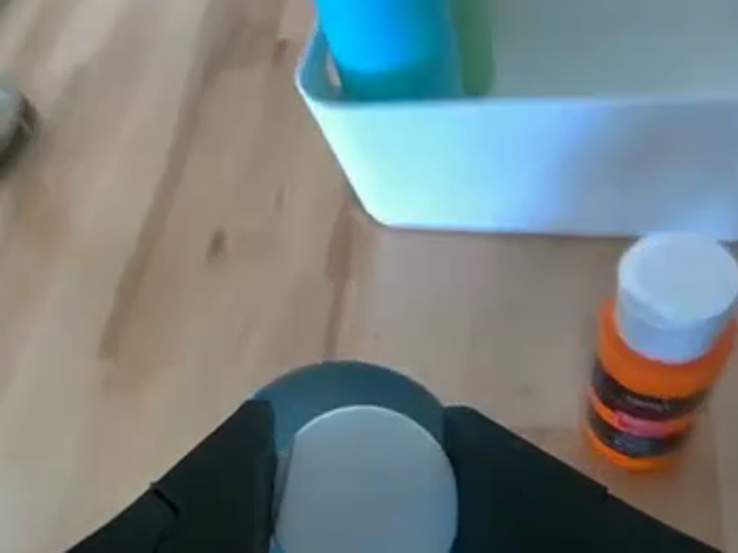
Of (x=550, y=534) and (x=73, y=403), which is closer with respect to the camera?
(x=550, y=534)

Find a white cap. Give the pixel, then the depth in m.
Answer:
[348,498], 0.091 m

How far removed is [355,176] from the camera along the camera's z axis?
0.295 meters

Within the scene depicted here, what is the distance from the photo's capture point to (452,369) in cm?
28.0

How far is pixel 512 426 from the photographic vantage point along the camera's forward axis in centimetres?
26.2

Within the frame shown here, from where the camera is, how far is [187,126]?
40.0cm

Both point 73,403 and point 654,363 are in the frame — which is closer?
point 654,363

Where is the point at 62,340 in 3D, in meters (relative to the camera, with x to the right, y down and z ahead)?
(-0.155, 0.032, 0.330)

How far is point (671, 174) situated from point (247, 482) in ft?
0.740

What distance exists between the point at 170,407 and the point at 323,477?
0.729ft

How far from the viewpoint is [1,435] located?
0.306m

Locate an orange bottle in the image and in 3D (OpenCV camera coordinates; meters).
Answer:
(658,350), at (0.072, 0.019, 0.179)

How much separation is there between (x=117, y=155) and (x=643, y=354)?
0.321 metres

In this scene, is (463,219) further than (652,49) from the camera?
No

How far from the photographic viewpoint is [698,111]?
229 mm

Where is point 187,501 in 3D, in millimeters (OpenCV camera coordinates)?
(-19, 24, 69)

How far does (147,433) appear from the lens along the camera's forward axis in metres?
0.291

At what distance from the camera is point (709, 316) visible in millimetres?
165

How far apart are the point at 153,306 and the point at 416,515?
0.265 metres
